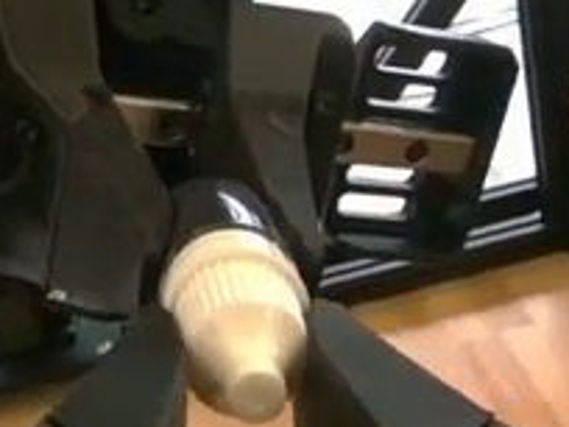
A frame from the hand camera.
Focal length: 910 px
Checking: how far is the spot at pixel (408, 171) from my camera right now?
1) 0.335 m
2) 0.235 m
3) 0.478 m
2
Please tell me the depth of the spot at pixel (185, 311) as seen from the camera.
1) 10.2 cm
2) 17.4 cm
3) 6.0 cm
1
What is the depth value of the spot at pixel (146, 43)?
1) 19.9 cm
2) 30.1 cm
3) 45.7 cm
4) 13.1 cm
1
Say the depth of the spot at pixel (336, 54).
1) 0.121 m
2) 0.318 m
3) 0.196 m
3
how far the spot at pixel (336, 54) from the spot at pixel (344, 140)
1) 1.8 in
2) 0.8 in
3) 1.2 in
3
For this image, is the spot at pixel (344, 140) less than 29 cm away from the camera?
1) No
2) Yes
2
